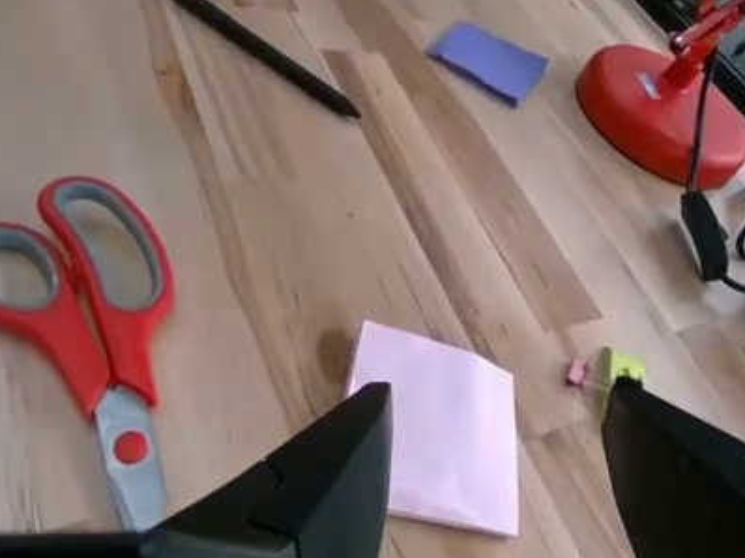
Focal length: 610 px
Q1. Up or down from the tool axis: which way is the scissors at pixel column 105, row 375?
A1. down

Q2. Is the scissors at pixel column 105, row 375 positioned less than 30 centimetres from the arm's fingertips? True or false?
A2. true

